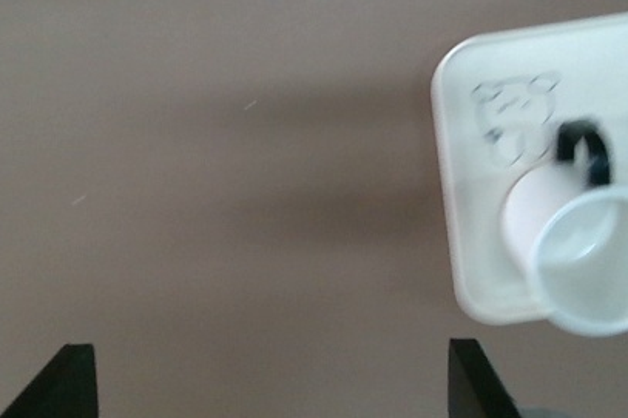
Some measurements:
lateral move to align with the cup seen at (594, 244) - 22.3 centimetres to the right
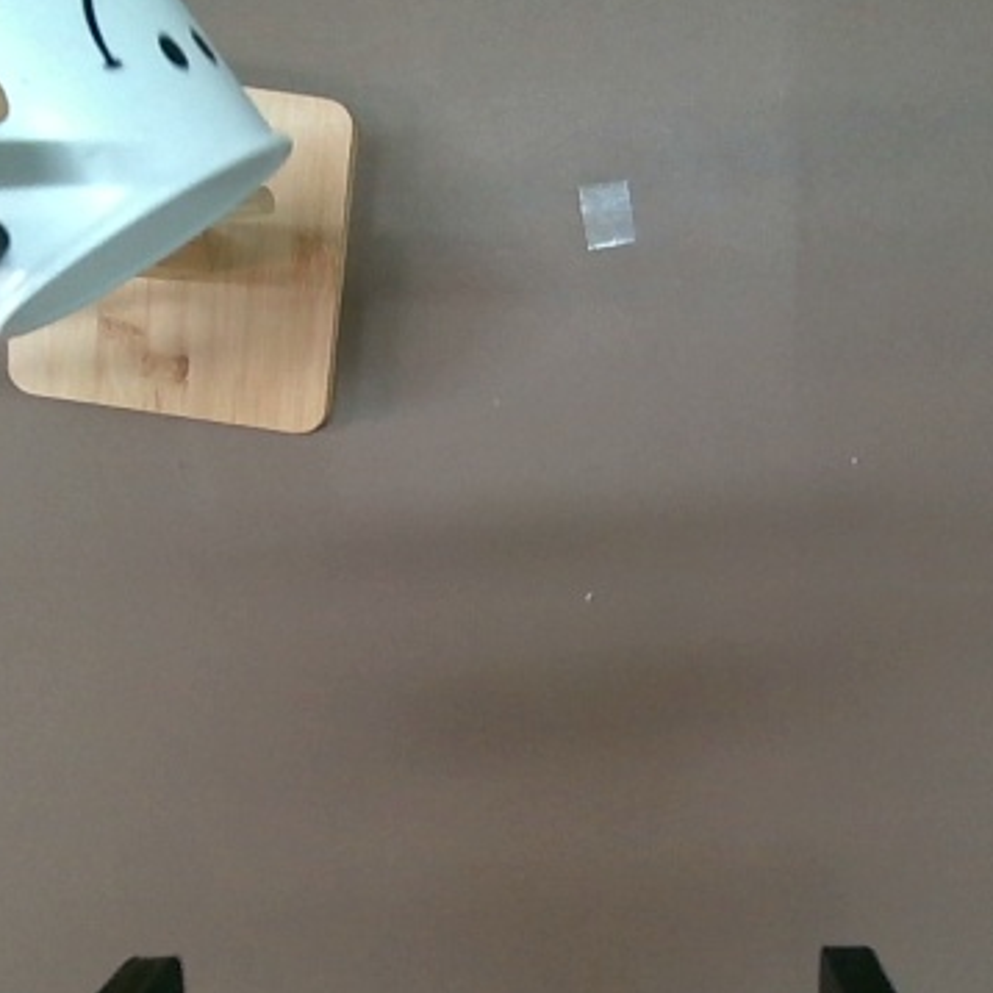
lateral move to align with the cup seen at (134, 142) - 9.3 centimetres to the left
